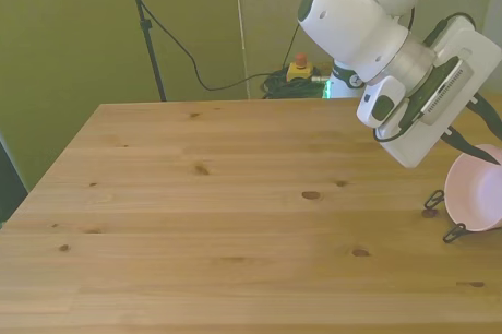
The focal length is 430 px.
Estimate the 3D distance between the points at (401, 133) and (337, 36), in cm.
15.5
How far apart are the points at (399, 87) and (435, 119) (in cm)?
7.5
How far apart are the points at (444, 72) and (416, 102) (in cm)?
5.3
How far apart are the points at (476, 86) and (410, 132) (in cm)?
10.3
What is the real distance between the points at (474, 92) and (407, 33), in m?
0.12
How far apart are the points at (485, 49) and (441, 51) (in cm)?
5.7
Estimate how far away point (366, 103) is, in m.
0.58
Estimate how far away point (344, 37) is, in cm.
52.2
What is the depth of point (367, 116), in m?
0.56
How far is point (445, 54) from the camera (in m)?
0.55
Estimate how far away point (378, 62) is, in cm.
53.0
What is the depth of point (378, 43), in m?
0.53
